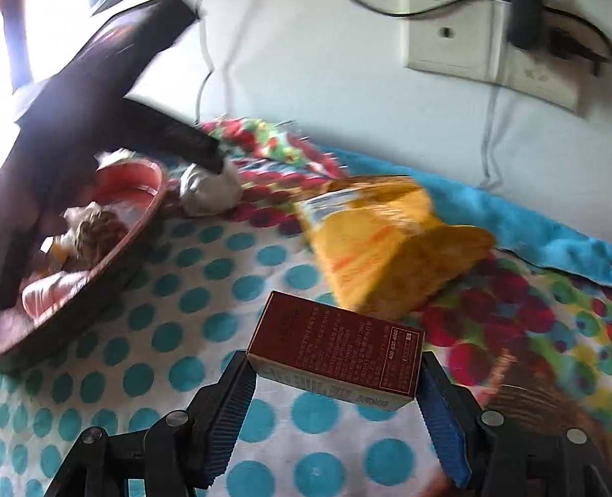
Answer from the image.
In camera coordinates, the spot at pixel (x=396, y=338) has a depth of 10 cm.
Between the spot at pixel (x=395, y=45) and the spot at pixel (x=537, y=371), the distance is 31 cm.
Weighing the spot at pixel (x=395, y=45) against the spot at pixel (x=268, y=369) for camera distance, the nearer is the spot at pixel (x=268, y=369).
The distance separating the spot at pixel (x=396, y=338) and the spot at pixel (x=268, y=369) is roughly 5 cm.
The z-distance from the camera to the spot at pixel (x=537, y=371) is 13 cm.
